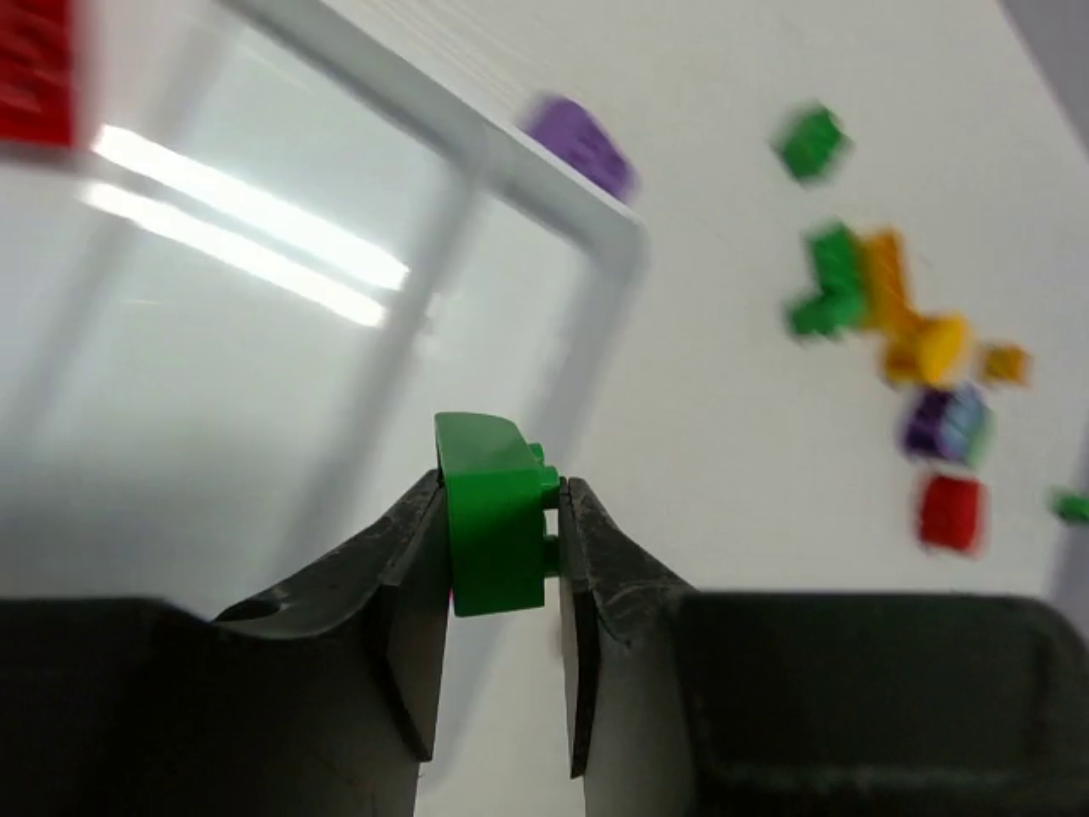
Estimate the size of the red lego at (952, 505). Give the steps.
Actual span ≈ 5.5 cm
Opposite edges: (947, 547), (957, 478)
Span in the image = √((957 - 947)² + (547 - 478)²) = 70 px
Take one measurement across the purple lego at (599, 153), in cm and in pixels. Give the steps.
Actual span ≈ 5.6 cm
Opposite edges: (539, 109), (633, 179)
Span in the image = √((633 - 539)² + (179 - 109)²) = 117 px
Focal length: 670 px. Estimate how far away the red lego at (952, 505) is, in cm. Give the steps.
Distance from the camera = focal length · actual span / span in the image = 670 · 5.5 / 70 = 52.6 cm
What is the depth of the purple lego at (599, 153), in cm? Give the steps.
Distance from the camera = focal length · actual span / span in the image = 670 · 5.6 / 117 = 32.1 cm
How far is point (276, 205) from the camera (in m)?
0.258
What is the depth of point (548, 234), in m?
0.325
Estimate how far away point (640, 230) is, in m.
0.302
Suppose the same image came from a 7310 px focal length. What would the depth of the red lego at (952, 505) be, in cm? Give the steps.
Distance from the camera = focal length · actual span / span in the image = 7310 · 5.5 / 70 = 574.4 cm
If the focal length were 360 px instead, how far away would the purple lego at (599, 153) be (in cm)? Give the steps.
Distance from the camera = focal length · actual span / span in the image = 360 · 5.6 / 117 = 17.2 cm
